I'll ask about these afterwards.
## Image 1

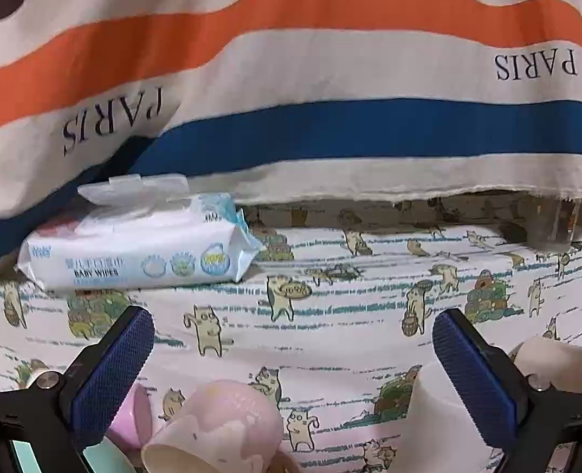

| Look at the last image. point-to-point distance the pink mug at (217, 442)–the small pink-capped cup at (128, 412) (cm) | 10 |
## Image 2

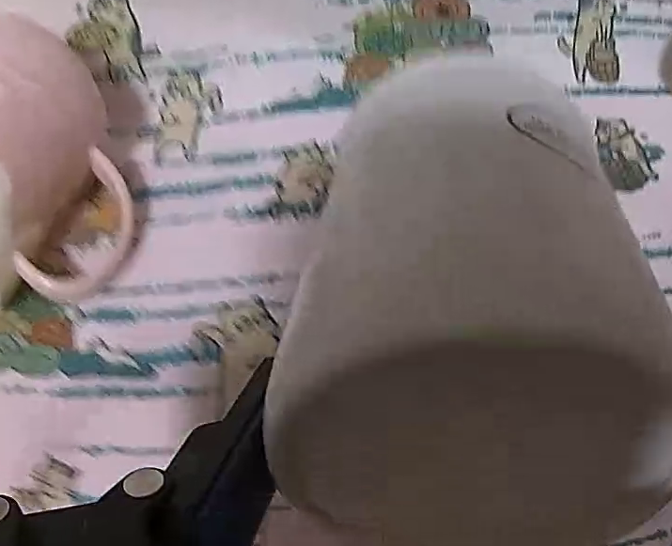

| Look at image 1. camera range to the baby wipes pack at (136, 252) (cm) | 24 |
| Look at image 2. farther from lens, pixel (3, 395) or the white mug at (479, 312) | pixel (3, 395) |
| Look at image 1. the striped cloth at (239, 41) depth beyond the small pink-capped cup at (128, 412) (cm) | 5 |
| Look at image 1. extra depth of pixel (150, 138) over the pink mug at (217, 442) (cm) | 14 |
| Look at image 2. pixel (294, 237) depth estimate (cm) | 22 |
